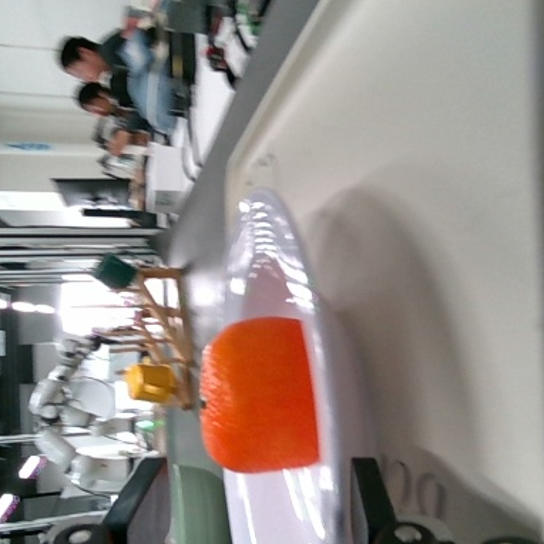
The plate at (331, 368) is located 5 cm from the end effector's fingertips.
